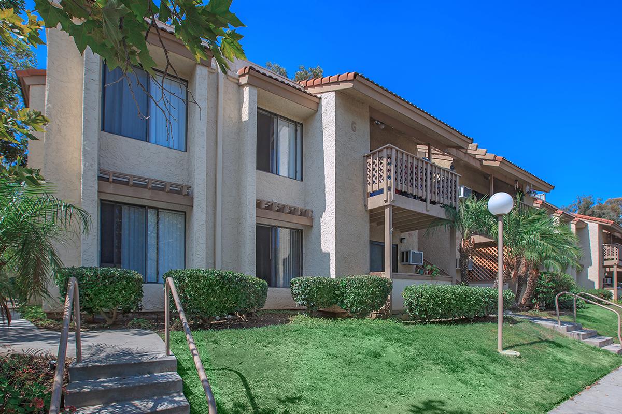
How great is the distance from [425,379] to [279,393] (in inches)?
97.4

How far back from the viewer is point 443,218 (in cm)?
1523

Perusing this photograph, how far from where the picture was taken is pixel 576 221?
101 ft

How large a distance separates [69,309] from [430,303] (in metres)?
8.59

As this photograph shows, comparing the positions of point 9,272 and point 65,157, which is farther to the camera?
point 65,157

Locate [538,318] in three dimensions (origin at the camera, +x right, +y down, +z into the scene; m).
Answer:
(6.75, 3.30, 14.19)

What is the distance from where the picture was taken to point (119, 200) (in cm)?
1048

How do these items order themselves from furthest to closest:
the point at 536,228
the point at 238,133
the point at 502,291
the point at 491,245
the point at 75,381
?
the point at 491,245
the point at 536,228
the point at 238,133
the point at 502,291
the point at 75,381

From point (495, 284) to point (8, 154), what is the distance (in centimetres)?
1758

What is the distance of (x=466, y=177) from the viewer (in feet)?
70.1

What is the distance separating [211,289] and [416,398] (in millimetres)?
4246

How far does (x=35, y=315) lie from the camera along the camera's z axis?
360 inches

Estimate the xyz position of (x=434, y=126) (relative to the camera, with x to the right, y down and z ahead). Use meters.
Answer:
(4.10, -2.67, 15.86)

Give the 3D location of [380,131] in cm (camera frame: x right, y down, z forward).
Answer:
(238, -260, 1648)

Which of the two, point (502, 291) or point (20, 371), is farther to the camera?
point (502, 291)

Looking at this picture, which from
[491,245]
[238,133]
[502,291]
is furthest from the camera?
[491,245]

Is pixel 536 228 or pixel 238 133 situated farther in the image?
pixel 536 228

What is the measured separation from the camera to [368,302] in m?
11.4

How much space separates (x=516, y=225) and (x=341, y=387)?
11.4m

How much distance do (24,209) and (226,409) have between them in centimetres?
341

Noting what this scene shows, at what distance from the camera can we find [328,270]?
1306cm

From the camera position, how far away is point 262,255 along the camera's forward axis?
13039mm

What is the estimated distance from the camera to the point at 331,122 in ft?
44.7
